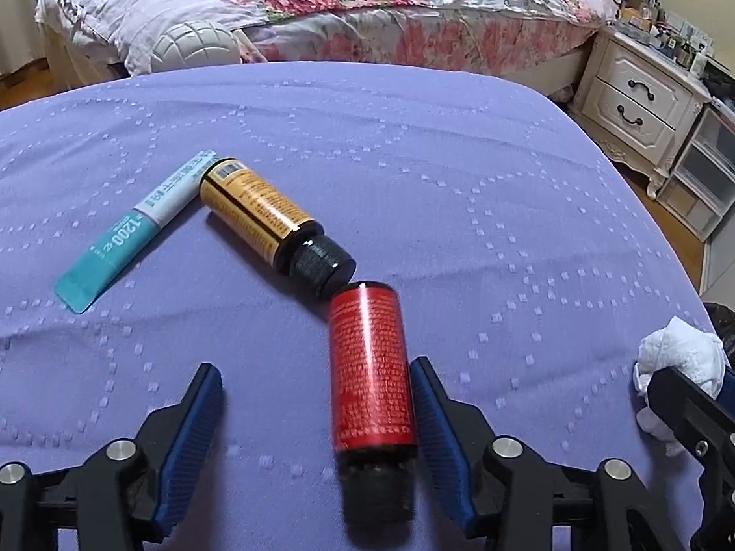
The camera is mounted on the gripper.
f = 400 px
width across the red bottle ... 2.1 centimetres
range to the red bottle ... 9.5 centimetres
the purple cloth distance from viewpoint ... 18.3 centimetres
